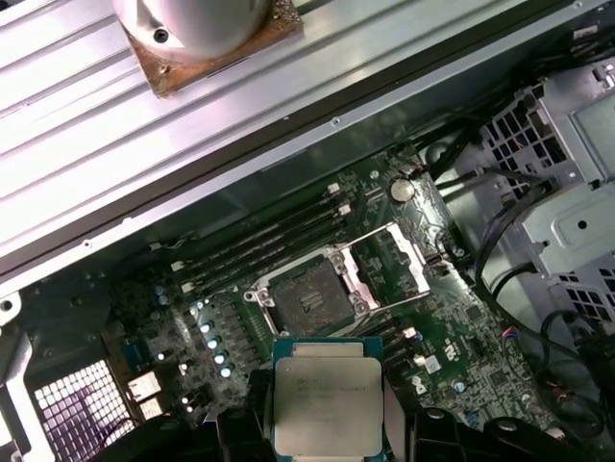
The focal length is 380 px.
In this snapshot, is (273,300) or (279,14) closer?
(273,300)

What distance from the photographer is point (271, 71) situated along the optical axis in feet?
1.203

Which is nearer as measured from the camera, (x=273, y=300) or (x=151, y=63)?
(x=273, y=300)

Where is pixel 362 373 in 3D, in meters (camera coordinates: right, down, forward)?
(0.023, 0.055, 0.150)

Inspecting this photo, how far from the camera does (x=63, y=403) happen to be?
0.777ft

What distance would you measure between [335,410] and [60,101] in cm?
38.7

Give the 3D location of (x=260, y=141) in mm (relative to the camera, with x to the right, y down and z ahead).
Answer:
(-22, -46, 189)

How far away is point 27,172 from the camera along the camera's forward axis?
361mm

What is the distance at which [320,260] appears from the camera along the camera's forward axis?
1.087 feet

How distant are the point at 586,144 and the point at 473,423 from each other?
235 mm

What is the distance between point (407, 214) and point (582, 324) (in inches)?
7.29

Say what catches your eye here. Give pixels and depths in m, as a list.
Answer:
- cpu cover [412,258]: 0.286 m

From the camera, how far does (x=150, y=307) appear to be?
0.332 m

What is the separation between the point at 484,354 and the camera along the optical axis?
1.066 feet

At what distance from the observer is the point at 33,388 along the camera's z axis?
0.680ft

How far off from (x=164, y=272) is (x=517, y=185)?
0.319 meters

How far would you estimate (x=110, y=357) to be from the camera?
30.0 centimetres

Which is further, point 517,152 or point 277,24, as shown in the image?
point 277,24
